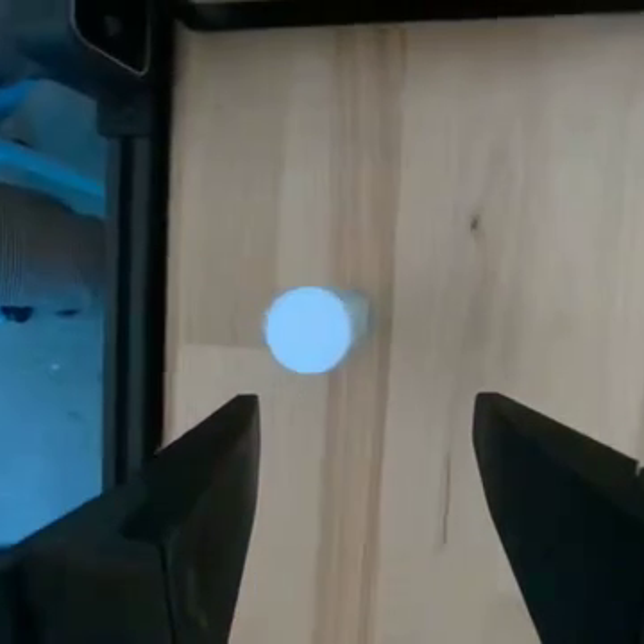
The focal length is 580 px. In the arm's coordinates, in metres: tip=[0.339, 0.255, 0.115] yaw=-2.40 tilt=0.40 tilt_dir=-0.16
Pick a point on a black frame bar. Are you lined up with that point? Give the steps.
Black frame bar: pixel (140, 269)
Going straight down, the gripper lands at: (432, 347)
Gap right in the picture ≈ -0.122 m
Gap up in the picture ≈ 0.031 m
Picture right, in the arm's axes = (cos(yaw), sin(yaw)) = (cos(-2.40), sin(-2.40)) = (-0.737, -0.675)
Picture up, in the arm's axes = (-sin(yaw), cos(yaw)) = (0.675, -0.737)
Move = gap right × picture right + gap up × picture up = -0.122 × (-0.737, -0.675) + 0.031 × (0.675, -0.737) = (0.111, 0.060) m
Target = tip + move = (0.339, 0.255) + (0.111, 0.060) = (0.450, 0.315) m
Length of the move = √(0.111² + 0.060²) = 0.126 m
Lined up (within 0.02 m)? 0.126 ≥ 0.02, so no
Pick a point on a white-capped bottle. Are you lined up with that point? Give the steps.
White-capped bottle: pixel (312, 330)
Going straight down, the gripper lands at: (432, 347)
Gap right in the picture ≈ -0.029 m
Gap up in the picture ≈ 0.011 m
Picture right, in the arm's axes = (cos(yaw), sin(yaw)) = (cos(-2.40), sin(-2.40)) = (-0.737, -0.675)
Picture up, in the arm's axes = (-sin(yaw), cos(yaw)) = (0.675, -0.737)
Move = gap right × picture right + gap up × picture up = -0.029 × (-0.737, -0.675) + 0.011 × (0.675, -0.737) = (0.029, 0.011) m
Target = tip + move = (0.339, 0.255) + (0.029, 0.011) = (0.368, 0.266) m
Length of the move = √(0.029² + 0.011²) = 0.031 m
Lined up (within 0.02 m)? 0.031 ≥ 0.02, so no
